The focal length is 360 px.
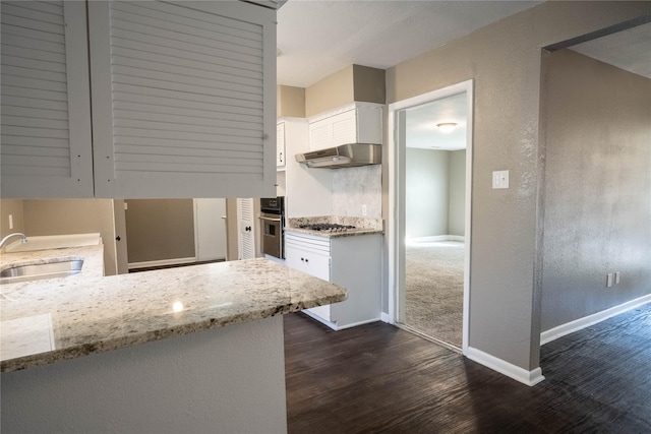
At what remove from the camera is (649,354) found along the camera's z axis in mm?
2734

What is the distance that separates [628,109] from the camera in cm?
343

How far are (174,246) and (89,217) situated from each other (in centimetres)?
292

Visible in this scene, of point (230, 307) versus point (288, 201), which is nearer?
point (230, 307)

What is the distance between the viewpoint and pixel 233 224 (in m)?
5.22

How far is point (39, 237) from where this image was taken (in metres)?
3.32

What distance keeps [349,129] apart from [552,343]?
2.51m

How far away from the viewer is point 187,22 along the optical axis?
1096mm

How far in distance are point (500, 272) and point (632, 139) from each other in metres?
2.33

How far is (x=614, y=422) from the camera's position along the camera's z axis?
1.95 metres

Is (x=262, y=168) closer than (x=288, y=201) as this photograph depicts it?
Yes

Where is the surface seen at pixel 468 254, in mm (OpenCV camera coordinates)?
(1070, 282, 2699)

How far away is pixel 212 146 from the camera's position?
1.16 metres

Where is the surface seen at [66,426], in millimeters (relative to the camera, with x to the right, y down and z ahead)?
(-699, 566, 974)

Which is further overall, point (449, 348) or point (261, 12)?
point (449, 348)

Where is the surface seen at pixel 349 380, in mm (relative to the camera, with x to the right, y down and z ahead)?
(160, 1097, 2416)

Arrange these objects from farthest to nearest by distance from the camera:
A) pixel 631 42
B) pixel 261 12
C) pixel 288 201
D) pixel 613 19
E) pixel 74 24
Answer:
1. pixel 288 201
2. pixel 631 42
3. pixel 613 19
4. pixel 261 12
5. pixel 74 24

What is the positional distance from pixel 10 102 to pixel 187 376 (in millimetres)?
896

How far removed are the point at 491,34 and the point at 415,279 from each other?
346cm

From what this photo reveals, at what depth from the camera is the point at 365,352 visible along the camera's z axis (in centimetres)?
286

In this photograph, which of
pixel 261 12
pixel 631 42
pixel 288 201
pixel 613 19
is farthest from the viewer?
pixel 288 201

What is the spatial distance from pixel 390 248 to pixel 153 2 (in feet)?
9.21

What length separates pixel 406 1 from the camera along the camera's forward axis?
215 cm
